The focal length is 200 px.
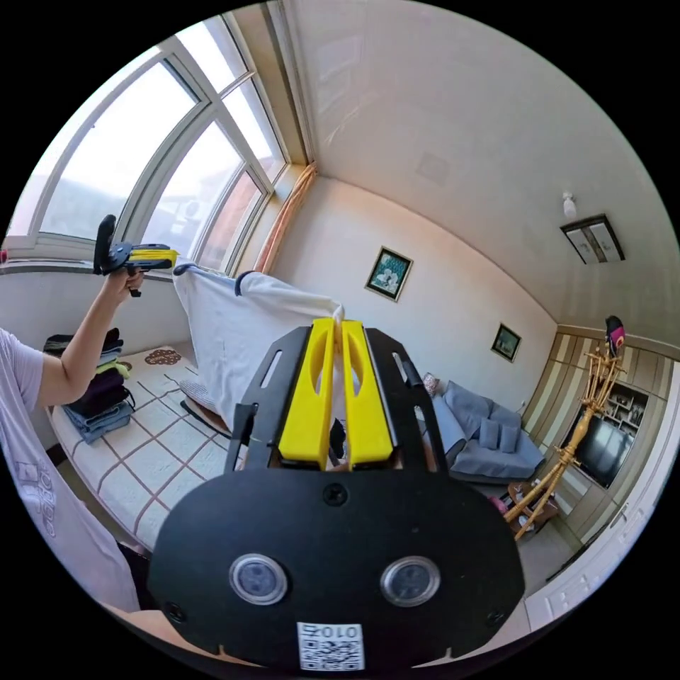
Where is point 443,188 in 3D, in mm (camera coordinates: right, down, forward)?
(1161, -1784, 1646)

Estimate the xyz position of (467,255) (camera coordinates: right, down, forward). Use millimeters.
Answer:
(1800, -1294, 2323)

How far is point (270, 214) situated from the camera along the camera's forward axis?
6.819ft

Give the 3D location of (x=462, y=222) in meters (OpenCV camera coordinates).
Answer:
(1.588, -1.610, 2.015)

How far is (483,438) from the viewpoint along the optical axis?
83.65 inches

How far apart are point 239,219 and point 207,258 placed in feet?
2.055

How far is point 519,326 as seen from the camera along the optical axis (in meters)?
2.455

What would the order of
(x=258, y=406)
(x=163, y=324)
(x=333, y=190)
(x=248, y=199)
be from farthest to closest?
(x=333, y=190) → (x=248, y=199) → (x=163, y=324) → (x=258, y=406)

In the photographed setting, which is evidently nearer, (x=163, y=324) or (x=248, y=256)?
(x=163, y=324)

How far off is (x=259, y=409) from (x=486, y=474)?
9.470 feet

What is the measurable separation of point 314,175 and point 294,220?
0.678m

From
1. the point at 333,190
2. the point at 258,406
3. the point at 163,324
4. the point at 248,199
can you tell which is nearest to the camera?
the point at 258,406

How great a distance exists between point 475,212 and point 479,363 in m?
2.050

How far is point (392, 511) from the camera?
4.1 centimetres

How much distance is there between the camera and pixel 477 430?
7.321ft

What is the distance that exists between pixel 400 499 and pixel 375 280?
8.373ft

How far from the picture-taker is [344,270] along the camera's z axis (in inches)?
94.02

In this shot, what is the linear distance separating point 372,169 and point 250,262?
1854 millimetres

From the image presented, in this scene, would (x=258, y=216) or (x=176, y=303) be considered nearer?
(x=176, y=303)

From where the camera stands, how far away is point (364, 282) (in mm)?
2408

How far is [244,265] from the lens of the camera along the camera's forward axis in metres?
2.175

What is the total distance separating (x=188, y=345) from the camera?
1.373 meters
